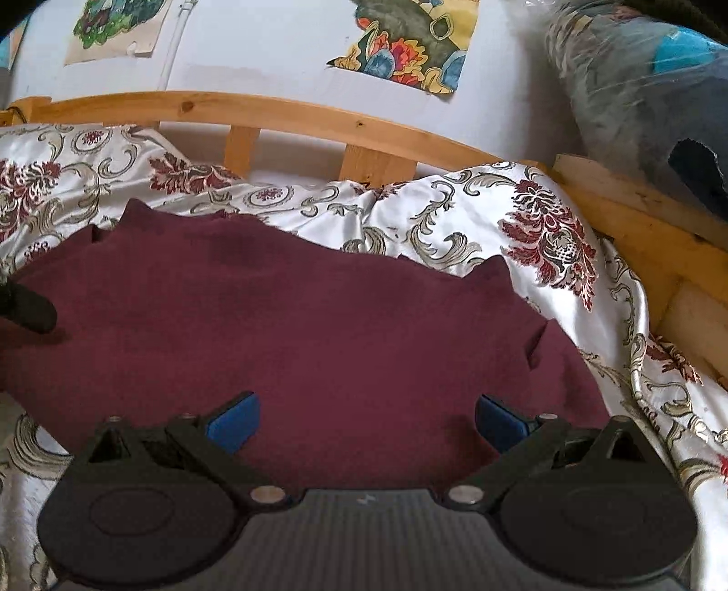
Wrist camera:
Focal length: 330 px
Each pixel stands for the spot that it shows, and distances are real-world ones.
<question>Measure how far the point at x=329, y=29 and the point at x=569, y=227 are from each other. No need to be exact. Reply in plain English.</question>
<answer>It's about 0.51 m.</answer>
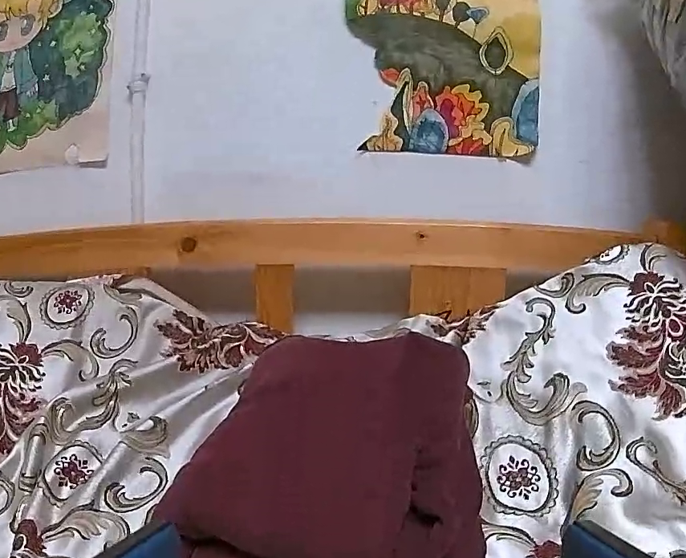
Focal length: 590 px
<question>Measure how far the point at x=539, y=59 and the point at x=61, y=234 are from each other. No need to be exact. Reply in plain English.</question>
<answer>It's about 0.67 m.</answer>
